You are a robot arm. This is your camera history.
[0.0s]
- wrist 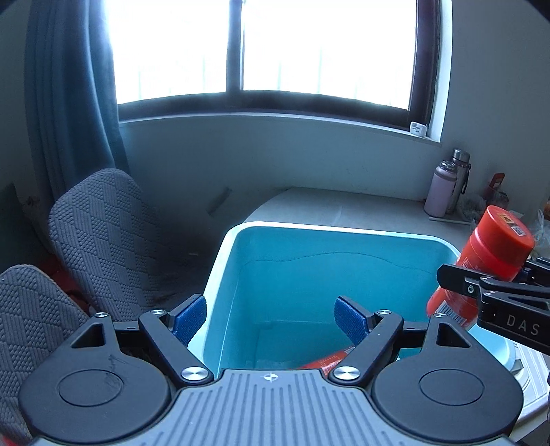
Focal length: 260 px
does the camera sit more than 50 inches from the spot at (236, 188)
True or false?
False.
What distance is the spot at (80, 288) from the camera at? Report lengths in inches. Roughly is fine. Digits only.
19
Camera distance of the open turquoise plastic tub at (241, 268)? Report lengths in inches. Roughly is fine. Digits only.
13
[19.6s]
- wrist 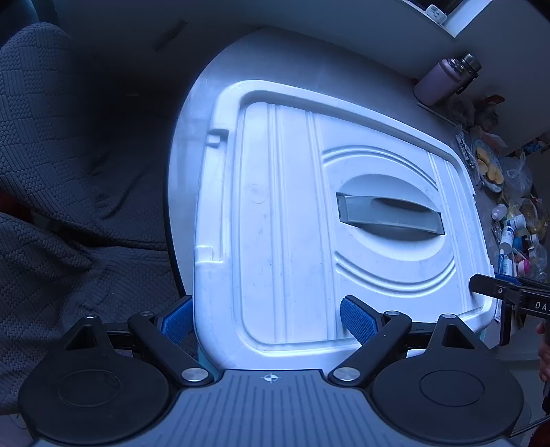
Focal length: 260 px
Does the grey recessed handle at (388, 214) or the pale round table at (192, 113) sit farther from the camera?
pale round table
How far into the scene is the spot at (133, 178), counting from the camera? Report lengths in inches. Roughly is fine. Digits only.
24
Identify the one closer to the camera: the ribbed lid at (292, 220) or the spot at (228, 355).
spot at (228, 355)
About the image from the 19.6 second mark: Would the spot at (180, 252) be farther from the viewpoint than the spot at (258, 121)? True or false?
True.
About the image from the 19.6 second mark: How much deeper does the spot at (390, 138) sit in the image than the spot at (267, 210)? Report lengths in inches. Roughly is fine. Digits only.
2
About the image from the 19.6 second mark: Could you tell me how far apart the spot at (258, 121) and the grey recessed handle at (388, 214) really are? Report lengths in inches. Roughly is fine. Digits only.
5
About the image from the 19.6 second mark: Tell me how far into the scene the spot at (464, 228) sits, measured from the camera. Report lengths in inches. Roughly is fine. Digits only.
9
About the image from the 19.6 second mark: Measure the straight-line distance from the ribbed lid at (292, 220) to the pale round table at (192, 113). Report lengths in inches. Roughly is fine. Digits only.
13
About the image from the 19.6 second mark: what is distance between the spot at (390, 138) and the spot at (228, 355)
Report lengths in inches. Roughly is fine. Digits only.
9
